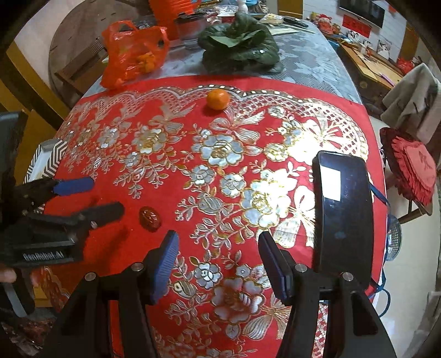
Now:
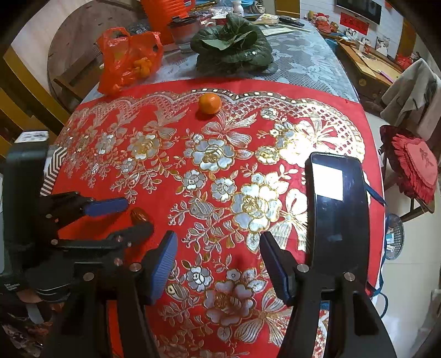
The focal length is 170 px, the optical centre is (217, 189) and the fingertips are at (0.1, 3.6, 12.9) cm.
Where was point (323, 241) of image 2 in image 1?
[331, 238]
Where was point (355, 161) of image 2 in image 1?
[360, 161]
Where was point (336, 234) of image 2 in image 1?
[343, 231]
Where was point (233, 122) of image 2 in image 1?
[241, 118]
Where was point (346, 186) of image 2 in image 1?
[351, 185]
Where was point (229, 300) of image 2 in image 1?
[238, 296]
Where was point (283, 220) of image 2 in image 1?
[292, 216]
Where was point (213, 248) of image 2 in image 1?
[222, 244]
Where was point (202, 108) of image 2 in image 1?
[210, 104]
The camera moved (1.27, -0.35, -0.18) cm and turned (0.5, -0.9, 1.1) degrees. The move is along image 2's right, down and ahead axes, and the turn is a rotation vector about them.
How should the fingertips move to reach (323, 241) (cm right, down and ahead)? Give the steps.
Same point in image 1: (331, 238)
Lens distortion: too large to triangulate
Estimated depth ≈ 13.4 cm
Right of the camera ≈ 10.2 cm
Down from the camera ≈ 5.0 cm
From the fingertips = (right, down, depth) − fingertips = (10.2, 5.0, 13.4) − (0.1, 3.6, 12.9) = (10.1, 1.4, 0.5) cm
Between the fingers? no
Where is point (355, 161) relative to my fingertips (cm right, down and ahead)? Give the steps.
Same point in image 1: (360, 161)
Lens distortion: too large to triangulate
Estimated depth ≈ 15.3 cm
Right of the camera ≈ 16.7 cm
Down from the camera ≈ -3.4 cm
From the fingertips = (right, down, depth) − fingertips = (16.7, -3.4, 15.3) − (0.1, 3.6, 12.9) = (16.6, -7.0, 2.4) cm
Between the fingers? no
